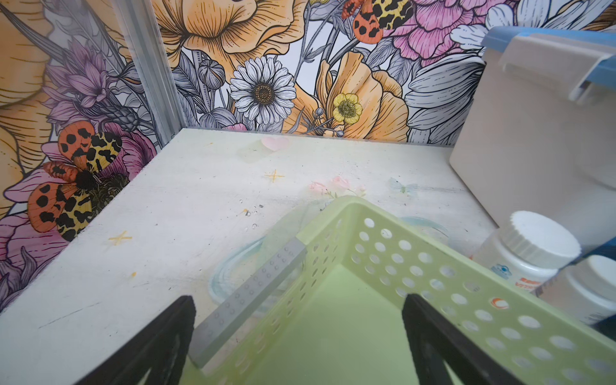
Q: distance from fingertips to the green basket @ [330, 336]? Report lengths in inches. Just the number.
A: 4.1
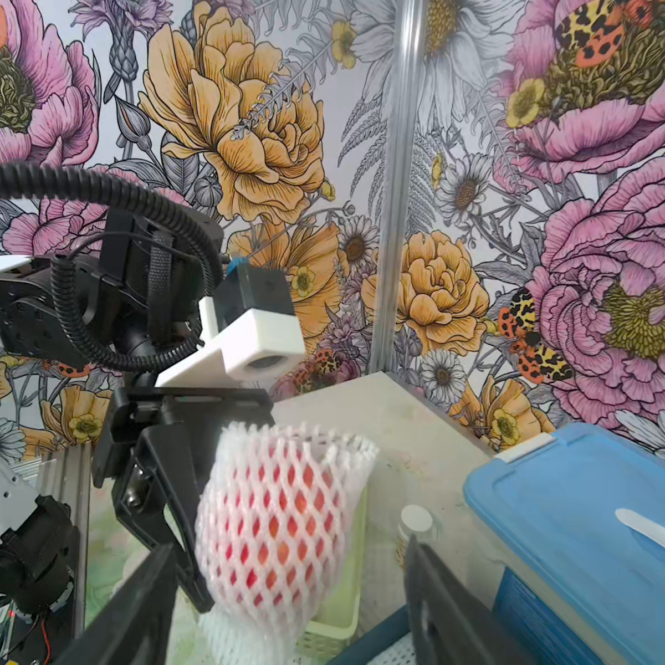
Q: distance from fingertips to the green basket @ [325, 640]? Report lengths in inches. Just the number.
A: 15.1
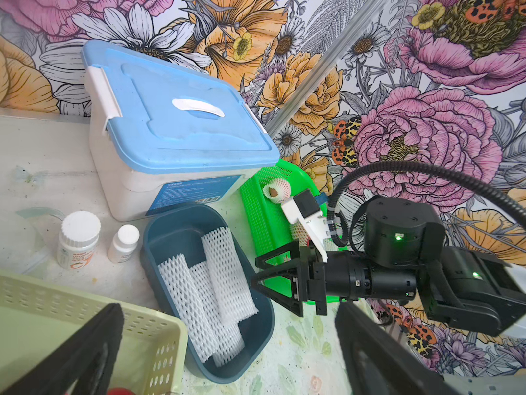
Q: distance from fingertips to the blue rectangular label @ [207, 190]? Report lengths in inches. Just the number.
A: 13.8
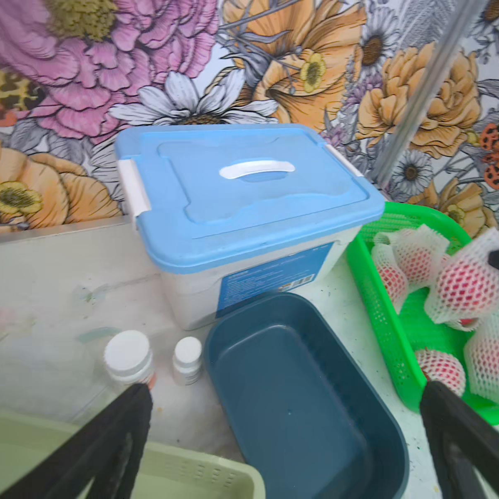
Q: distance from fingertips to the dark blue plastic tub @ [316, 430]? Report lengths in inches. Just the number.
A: 12.1
